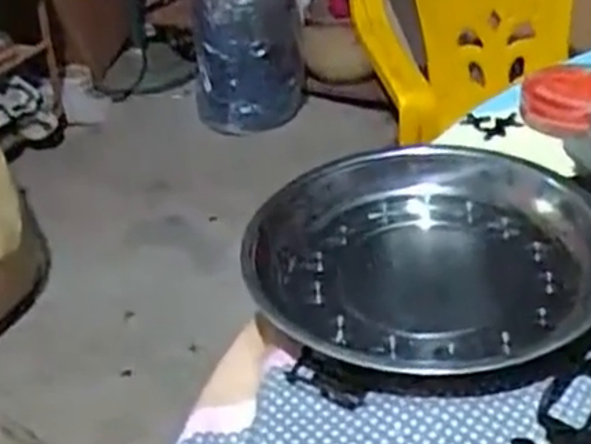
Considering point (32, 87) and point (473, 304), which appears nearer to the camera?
point (473, 304)

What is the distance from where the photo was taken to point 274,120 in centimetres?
263.3

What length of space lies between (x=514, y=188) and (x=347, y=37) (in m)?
2.02

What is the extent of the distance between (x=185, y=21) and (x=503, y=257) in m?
2.35

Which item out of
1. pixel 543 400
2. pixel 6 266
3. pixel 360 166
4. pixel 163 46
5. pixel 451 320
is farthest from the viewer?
pixel 163 46

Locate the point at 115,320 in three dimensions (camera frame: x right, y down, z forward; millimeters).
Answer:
(-368, 200, 1769)

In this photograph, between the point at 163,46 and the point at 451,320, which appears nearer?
the point at 451,320

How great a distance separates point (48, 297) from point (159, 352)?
0.840 ft

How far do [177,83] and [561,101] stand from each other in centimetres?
225.2

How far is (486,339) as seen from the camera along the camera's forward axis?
0.41m

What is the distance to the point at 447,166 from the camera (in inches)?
19.96

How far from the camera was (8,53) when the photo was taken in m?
2.47

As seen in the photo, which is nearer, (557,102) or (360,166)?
(360,166)

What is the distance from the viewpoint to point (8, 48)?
243.0 centimetres

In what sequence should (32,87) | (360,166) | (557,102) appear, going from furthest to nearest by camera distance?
(32,87)
(557,102)
(360,166)

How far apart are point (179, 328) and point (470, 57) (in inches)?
30.81

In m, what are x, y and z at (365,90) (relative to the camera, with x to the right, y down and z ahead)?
(0.212, -0.396, 2.557)

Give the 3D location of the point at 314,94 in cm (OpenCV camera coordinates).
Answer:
(5.9, -38.5, 256.9)

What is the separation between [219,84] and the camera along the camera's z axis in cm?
257.6

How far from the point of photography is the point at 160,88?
2.85 meters

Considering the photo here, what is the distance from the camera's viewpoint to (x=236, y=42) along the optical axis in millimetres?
2427

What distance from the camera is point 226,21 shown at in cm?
237.8

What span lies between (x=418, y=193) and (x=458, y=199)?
0.02 m
